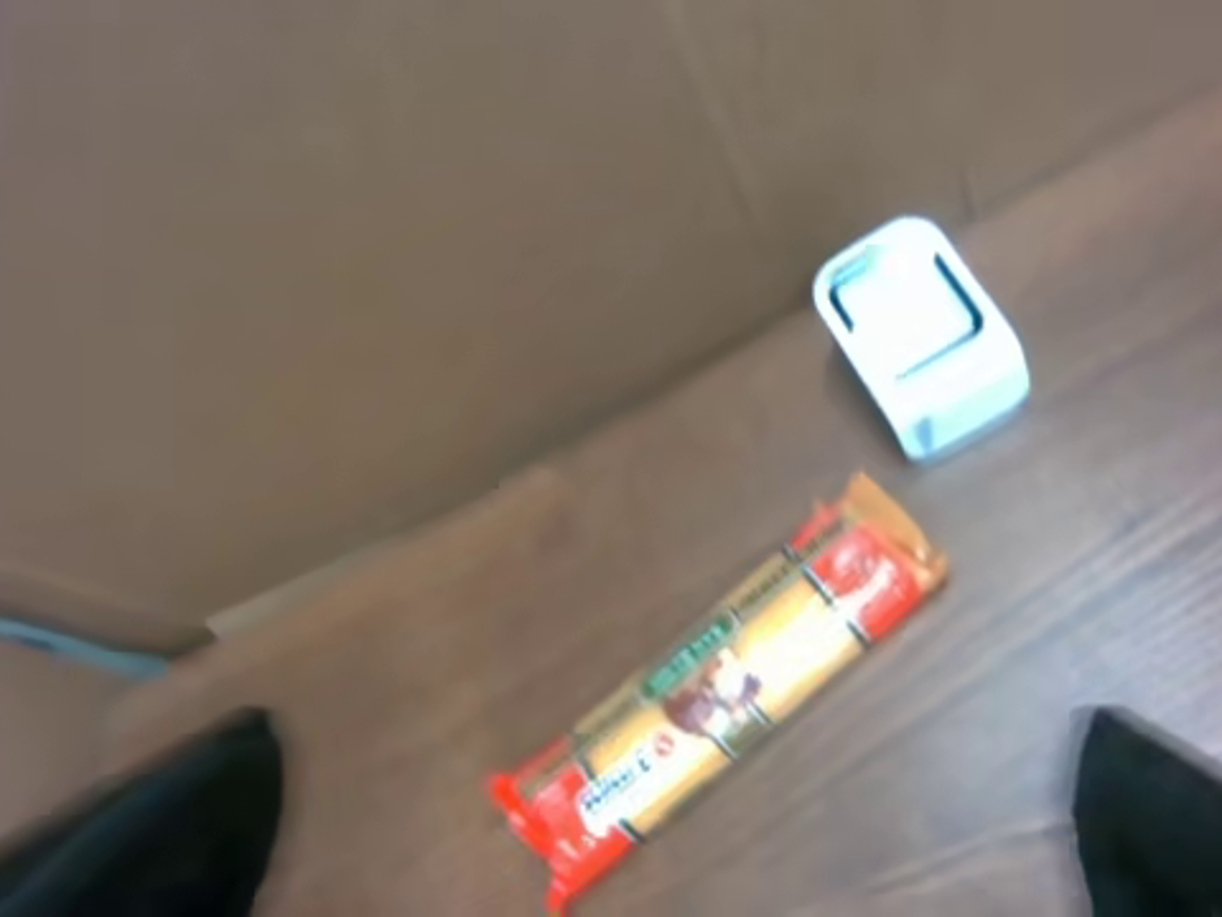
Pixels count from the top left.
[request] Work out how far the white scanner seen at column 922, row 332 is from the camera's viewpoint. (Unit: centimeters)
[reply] 50.6 cm.
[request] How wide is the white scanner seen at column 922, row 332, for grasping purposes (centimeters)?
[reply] 9.3 cm.
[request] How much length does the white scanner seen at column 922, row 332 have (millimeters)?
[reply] 144 mm.
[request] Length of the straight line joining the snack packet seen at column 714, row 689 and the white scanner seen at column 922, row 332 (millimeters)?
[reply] 255 mm.
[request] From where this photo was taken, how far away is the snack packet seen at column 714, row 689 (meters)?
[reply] 0.516 m.
